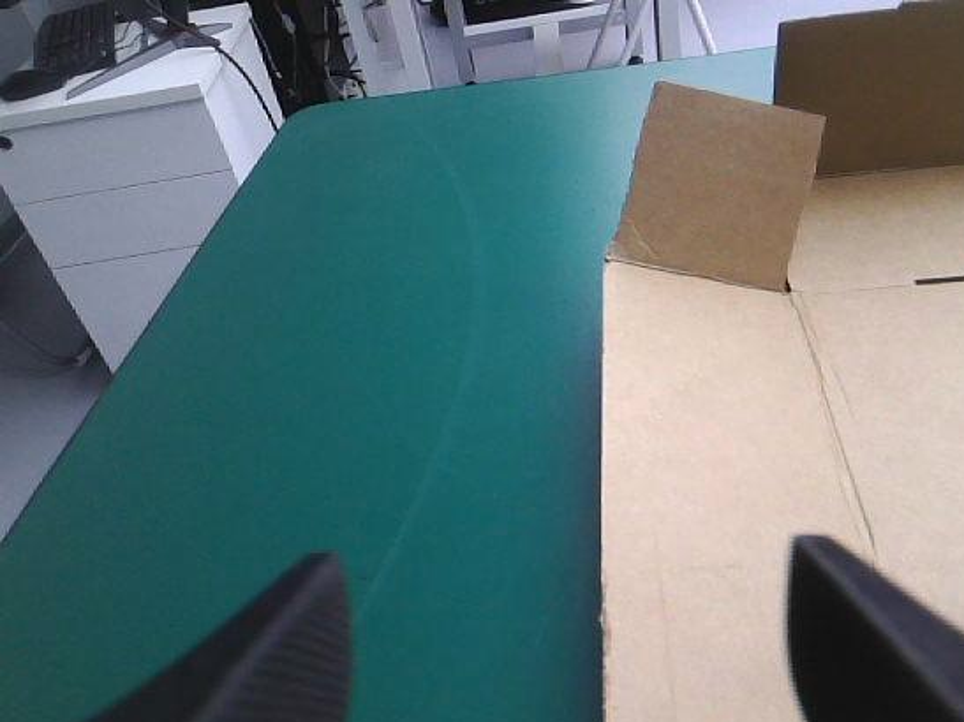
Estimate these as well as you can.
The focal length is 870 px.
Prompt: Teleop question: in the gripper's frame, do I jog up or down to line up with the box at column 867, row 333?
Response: Move down.

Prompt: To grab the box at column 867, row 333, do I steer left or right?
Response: I'm going with right.

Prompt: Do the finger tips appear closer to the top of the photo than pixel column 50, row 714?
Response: Yes.

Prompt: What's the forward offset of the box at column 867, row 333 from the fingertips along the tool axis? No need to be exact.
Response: 12 in.

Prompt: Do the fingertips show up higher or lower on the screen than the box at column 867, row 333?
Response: The fingertips are lower in the photo.

